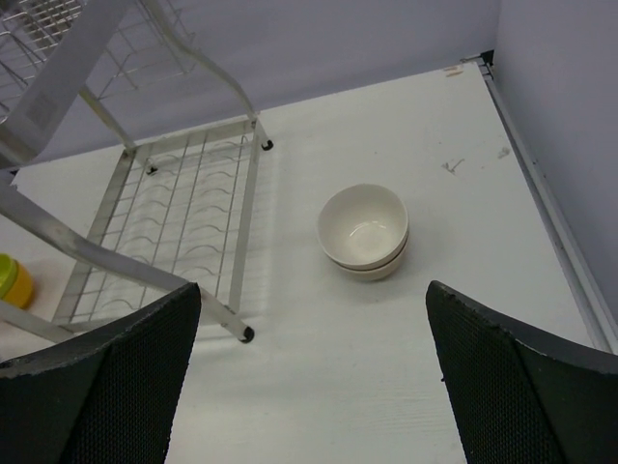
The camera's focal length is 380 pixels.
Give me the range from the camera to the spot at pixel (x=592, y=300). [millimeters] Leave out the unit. 445
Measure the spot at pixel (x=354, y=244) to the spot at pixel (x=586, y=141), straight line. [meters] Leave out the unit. 0.31
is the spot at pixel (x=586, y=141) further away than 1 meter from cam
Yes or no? no
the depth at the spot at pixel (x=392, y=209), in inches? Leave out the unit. 19
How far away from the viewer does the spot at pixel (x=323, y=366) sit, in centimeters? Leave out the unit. 47
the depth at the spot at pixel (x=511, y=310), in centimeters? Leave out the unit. 45
